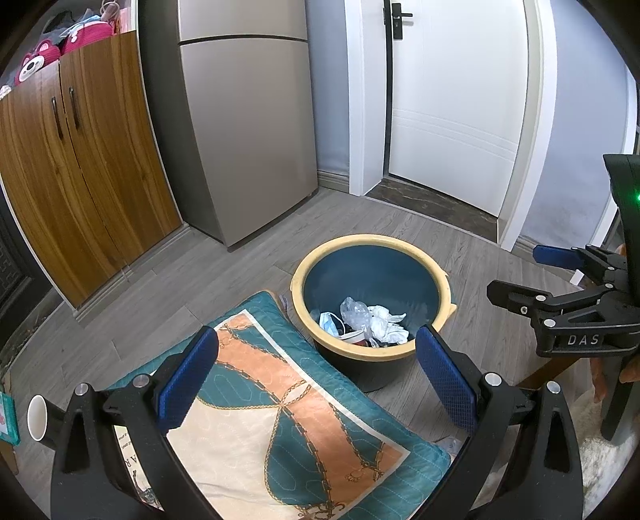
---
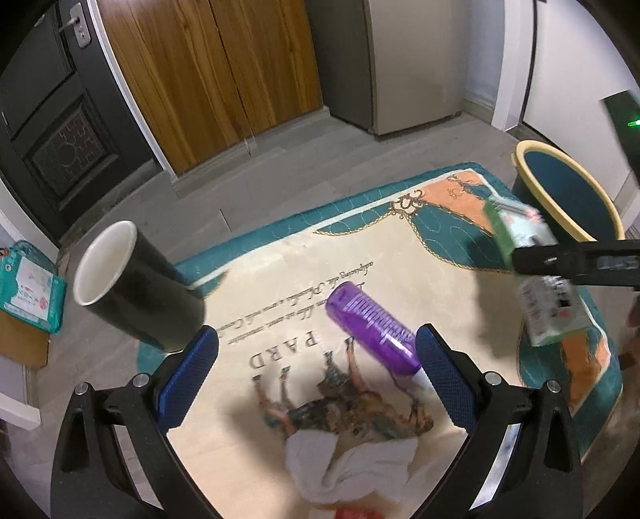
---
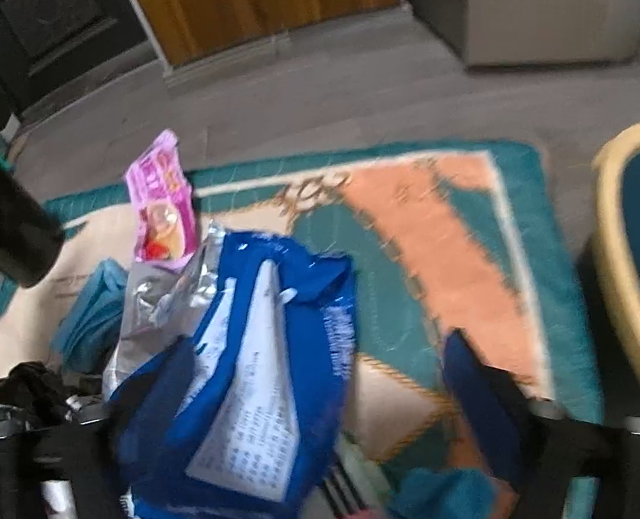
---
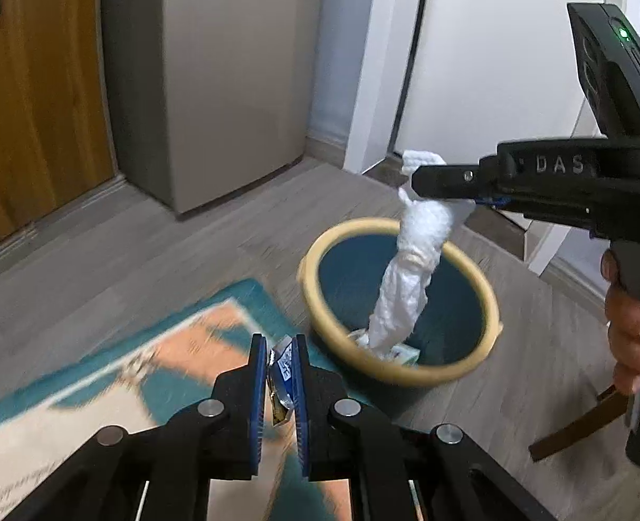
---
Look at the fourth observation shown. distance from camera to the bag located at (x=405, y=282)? 17.8 cm
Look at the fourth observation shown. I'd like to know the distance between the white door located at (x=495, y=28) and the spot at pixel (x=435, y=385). 127.3 cm
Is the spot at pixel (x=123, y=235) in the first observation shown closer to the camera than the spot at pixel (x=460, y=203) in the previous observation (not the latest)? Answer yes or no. no
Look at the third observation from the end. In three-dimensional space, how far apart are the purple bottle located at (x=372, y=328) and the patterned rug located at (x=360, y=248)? 9.3 cm
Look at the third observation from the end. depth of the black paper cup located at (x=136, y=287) 14.3 cm
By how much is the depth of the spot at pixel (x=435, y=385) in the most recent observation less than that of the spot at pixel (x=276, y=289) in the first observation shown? 45.4 cm
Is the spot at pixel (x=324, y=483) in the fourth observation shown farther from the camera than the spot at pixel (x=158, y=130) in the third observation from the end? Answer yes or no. no
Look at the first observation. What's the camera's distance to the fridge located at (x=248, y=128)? 72.1 cm
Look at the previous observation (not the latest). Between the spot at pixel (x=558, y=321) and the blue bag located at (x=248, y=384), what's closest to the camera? the blue bag located at (x=248, y=384)
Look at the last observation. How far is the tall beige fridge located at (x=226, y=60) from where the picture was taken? 64.9 cm
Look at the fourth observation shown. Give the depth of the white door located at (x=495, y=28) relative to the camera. 85.8 cm
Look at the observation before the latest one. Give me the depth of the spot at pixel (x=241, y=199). 26.3 cm
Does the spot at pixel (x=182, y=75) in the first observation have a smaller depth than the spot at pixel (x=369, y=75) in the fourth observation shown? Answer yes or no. yes
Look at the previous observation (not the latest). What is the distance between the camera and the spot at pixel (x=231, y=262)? 20.6 cm
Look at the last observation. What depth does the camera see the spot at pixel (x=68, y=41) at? 45.3 cm
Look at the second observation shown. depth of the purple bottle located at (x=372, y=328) 17.8 cm
